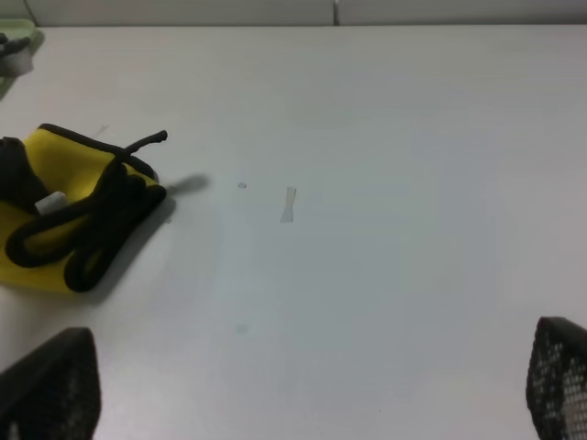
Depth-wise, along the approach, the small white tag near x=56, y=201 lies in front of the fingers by 253 mm.
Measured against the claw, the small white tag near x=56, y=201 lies left.
